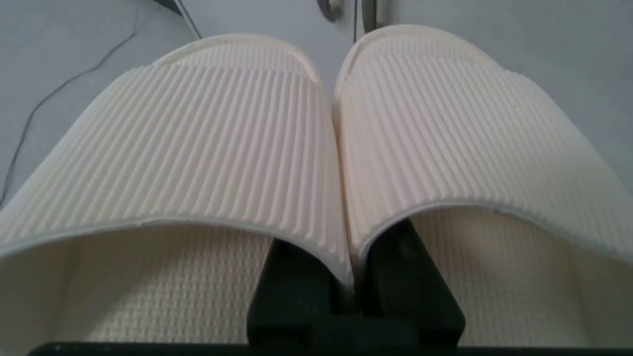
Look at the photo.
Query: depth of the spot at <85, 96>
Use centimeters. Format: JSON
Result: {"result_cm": 107.1}
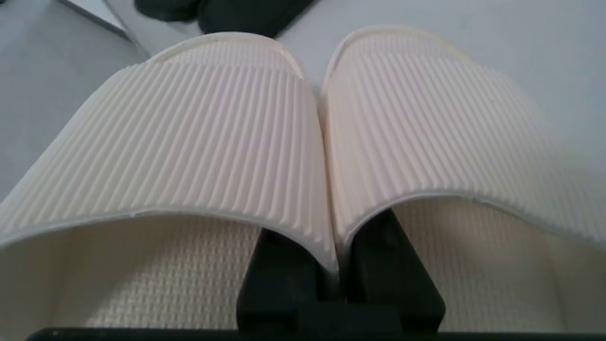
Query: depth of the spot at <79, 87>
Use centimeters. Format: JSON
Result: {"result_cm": 129.7}
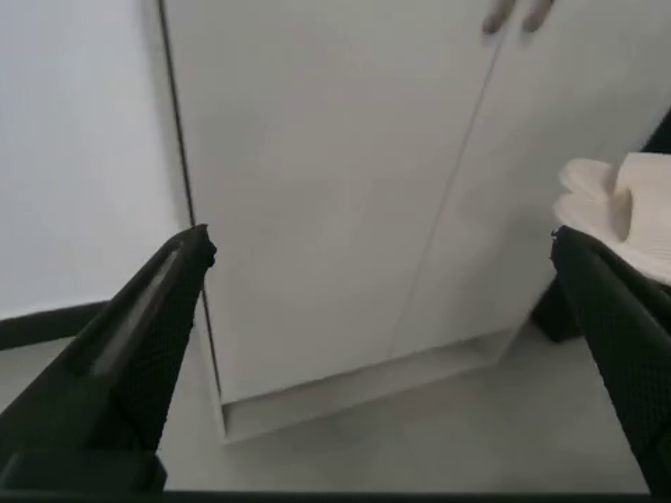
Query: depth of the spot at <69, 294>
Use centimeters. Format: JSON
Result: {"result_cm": 65.2}
